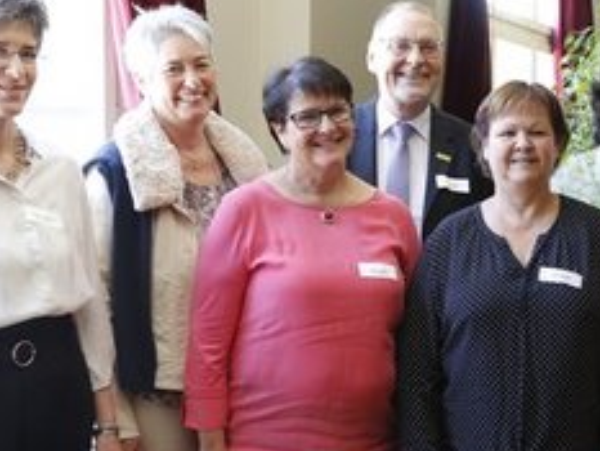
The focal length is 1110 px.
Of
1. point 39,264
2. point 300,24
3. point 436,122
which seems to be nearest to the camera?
point 39,264

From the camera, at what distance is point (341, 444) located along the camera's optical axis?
79.3 inches

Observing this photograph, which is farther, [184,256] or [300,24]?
[300,24]

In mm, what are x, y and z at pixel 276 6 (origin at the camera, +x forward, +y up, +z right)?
(3497, 672, -64)

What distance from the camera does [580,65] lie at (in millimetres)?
4270

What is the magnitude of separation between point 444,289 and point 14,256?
72cm

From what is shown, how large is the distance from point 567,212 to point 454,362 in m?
0.35

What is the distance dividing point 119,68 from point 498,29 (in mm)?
3626

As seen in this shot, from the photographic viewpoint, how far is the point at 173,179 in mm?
2146

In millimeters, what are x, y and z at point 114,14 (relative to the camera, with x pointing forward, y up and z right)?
(2820, 510, -438)

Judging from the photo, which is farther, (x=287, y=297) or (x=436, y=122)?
(x=436, y=122)

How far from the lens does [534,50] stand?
682cm

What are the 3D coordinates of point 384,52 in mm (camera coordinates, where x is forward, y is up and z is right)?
(2500, 386, 192)

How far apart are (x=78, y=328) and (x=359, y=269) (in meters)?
0.50

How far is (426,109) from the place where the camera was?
2.54 metres

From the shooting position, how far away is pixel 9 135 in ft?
6.38

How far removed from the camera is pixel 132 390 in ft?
7.02

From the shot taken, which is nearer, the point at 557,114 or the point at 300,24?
the point at 557,114

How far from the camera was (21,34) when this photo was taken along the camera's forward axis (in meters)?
1.88

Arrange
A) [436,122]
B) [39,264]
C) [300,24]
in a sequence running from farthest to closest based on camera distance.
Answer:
[300,24] > [436,122] > [39,264]

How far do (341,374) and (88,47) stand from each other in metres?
1.45

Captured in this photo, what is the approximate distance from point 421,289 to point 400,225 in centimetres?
16

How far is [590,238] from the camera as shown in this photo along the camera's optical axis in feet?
6.44
